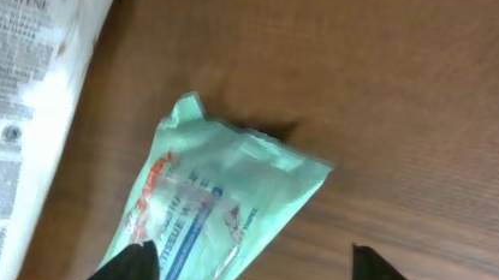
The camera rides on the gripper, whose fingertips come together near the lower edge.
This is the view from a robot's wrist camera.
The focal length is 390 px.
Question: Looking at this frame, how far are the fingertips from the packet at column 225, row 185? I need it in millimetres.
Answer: Roughly 66 millimetres.

